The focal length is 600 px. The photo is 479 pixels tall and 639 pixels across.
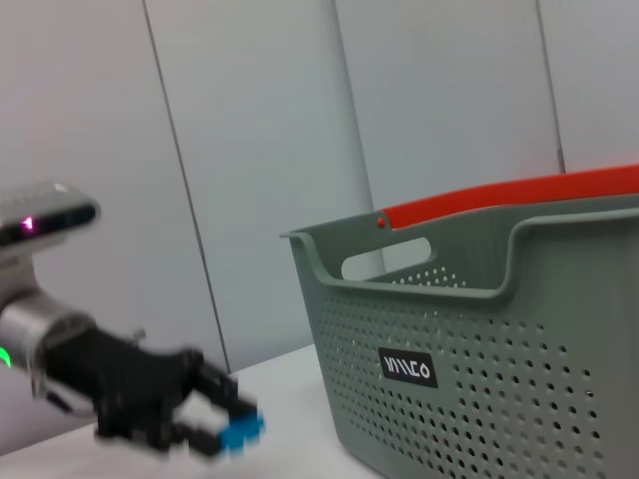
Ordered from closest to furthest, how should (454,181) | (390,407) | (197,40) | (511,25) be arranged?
(390,407)
(511,25)
(454,181)
(197,40)

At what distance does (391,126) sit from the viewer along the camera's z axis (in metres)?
0.835

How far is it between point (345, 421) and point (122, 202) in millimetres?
470

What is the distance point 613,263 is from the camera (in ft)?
0.850

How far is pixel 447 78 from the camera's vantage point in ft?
2.333

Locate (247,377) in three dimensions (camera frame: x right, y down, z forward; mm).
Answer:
(-103, 177, 797)

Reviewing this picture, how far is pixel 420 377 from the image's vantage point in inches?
15.08

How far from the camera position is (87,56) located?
0.784m

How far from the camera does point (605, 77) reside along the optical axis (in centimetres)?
52.2

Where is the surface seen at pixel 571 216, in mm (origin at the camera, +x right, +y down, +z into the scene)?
(107, -12, 266)

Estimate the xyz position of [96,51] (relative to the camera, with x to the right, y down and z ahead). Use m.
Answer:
(-0.296, -0.248, 0.789)

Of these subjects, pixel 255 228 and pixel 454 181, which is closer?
pixel 454 181

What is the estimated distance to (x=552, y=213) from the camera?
0.565 m

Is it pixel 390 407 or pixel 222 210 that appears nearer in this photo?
pixel 390 407

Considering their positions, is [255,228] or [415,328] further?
[255,228]

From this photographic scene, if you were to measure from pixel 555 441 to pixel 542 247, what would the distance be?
0.332 ft

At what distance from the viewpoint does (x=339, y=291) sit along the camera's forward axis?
1.464 ft

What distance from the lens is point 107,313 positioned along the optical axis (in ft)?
2.642

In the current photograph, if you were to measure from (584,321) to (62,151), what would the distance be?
0.690m

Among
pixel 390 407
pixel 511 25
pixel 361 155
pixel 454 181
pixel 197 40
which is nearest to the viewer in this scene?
pixel 390 407

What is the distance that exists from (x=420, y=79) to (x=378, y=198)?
21.0 cm

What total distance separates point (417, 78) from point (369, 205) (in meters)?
0.249

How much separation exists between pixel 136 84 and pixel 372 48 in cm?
32.3
